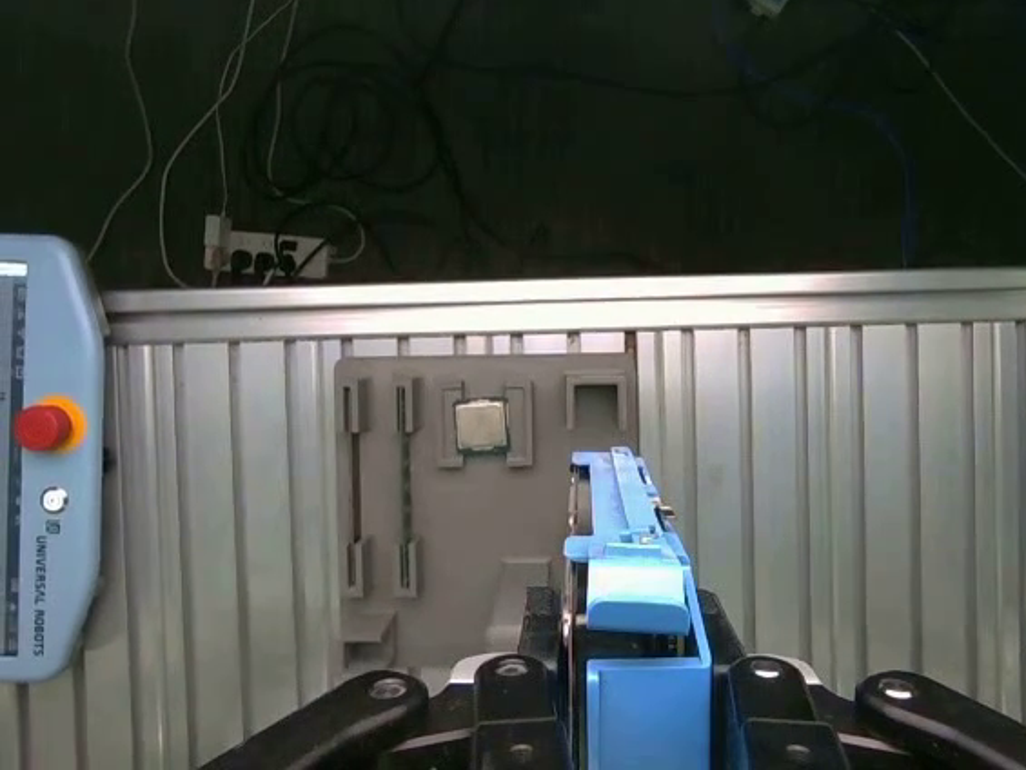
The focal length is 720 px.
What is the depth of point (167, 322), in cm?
50.2
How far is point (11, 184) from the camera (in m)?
1.33
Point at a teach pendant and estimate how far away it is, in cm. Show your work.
Pixel: (37, 500)
Edges: (52, 236), (52, 676)
Size in the image = 676 - 236 = 440 px
Real size: about 29.1 cm
Depth = focal length * real size / size in the image = 720 * 29.1 / 440 = 47.6 cm
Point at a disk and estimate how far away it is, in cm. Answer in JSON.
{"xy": [627, 589], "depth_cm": 12.7}
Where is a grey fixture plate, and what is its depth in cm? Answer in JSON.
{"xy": [482, 500], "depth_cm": 49.7}
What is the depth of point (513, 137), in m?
1.33
